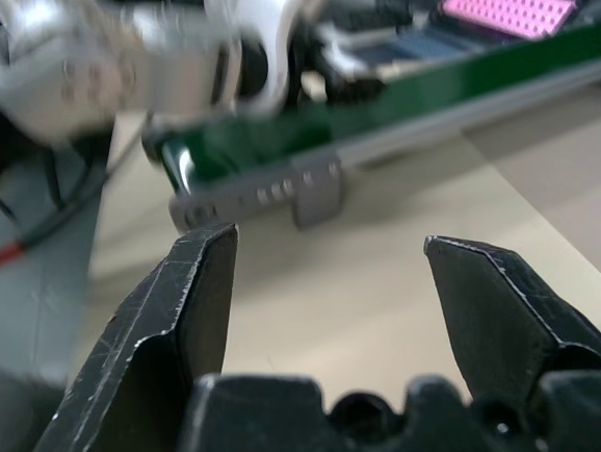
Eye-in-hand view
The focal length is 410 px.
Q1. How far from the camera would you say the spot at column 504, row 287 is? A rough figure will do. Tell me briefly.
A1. 7 cm or so.

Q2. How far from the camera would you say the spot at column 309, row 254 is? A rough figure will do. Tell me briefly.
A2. 32 cm or so.

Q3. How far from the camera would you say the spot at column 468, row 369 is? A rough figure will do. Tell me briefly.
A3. 8 cm or so.

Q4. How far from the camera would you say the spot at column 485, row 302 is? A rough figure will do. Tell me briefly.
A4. 8 cm or so.

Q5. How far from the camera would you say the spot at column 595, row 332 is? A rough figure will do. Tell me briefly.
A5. 6 cm or so.

